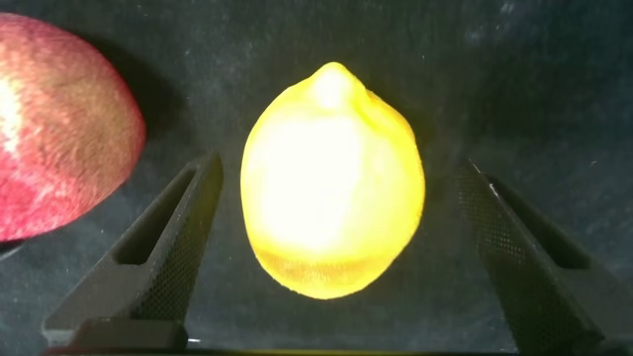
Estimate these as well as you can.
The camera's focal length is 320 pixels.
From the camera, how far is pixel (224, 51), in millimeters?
122 mm
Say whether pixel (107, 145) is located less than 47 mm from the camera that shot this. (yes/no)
No
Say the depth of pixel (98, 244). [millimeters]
175 mm
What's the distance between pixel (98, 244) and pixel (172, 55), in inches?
4.6 in
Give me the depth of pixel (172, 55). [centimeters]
12.4 cm
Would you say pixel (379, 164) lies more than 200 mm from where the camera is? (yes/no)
No
